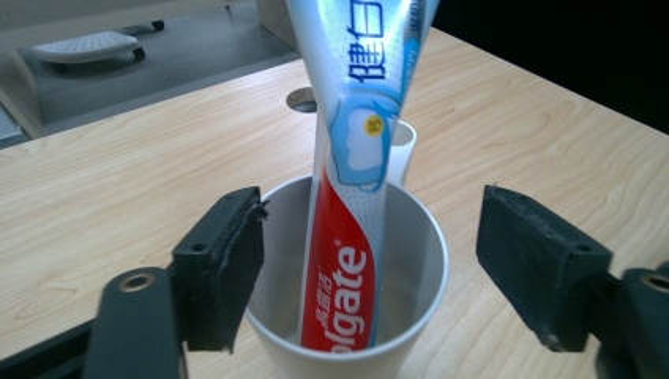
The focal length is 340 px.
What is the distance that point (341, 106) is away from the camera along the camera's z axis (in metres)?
0.090

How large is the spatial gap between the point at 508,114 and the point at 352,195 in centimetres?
31.1

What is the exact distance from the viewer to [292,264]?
16.0 cm

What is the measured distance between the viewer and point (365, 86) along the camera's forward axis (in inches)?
3.48

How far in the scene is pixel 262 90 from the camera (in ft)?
1.229

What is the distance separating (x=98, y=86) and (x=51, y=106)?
0.210m

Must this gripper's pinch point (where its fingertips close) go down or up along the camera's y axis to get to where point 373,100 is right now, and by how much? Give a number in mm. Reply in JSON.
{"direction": "up", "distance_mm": 31}

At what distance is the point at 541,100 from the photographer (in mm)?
365

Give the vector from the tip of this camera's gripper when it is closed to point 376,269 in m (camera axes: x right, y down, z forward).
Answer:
(0.004, 0.019, 0.001)

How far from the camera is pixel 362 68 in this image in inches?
3.46

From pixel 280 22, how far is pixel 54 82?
3.662ft

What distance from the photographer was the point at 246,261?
0.083 metres

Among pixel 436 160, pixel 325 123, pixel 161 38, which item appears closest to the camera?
pixel 325 123

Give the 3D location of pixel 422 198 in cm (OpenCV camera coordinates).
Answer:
(6.8, 0.7, 26.8)

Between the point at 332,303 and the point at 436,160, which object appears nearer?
the point at 332,303

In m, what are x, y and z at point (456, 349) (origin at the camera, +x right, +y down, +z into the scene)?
(0.068, 0.089, 0.190)

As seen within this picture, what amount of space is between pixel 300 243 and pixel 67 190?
0.228m

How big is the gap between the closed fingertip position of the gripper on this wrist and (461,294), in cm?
13.3

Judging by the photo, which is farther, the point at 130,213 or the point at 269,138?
the point at 269,138

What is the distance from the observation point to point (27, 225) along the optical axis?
0.246 m

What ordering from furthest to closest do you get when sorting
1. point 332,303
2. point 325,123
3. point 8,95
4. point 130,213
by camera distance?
point 8,95 → point 130,213 → point 332,303 → point 325,123

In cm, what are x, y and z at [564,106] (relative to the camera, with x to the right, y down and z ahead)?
(24.0, -8.7, 35.6)

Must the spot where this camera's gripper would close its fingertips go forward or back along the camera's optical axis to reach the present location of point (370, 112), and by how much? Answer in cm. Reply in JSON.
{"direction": "back", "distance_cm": 2.3}

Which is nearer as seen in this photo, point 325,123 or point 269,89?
point 325,123

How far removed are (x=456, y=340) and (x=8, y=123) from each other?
5.161 ft

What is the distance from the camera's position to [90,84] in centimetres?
157.4

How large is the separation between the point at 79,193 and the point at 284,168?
0.161 metres
